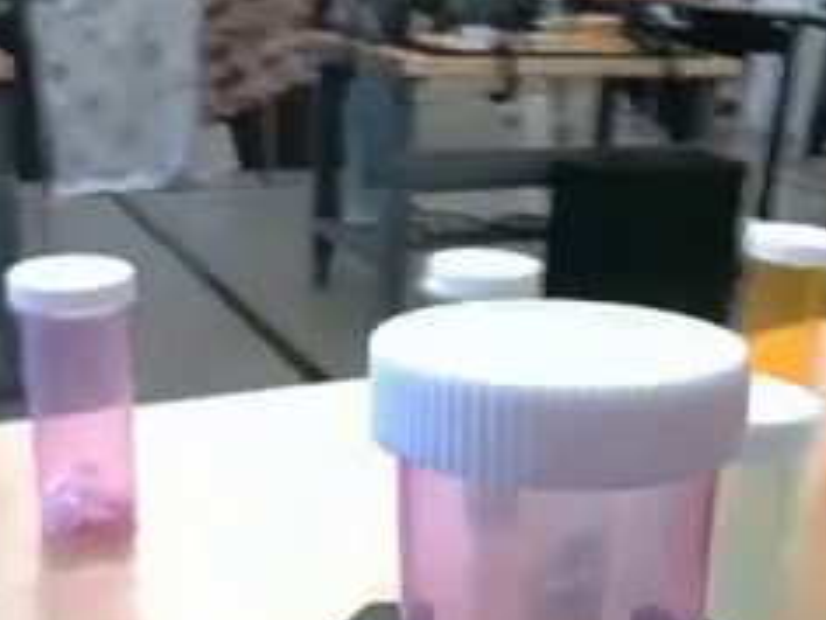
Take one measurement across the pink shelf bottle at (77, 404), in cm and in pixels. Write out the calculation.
True size ~ 2.3 cm
Edges: (29, 404), (134, 404)
Apparent size = 134 - 29 = 105 px
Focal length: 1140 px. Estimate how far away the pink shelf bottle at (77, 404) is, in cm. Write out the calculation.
Distance from the camera = focal length * true size / apparent size = 1140 * 2.3 / 105 = 25.0 cm
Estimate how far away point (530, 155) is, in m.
3.323
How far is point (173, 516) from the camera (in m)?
0.279
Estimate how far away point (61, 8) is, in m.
4.073
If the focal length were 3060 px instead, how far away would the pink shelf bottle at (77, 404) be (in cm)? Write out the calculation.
Distance from the camera = focal length * true size / apparent size = 3060 * 2.3 / 105 = 67.0 cm
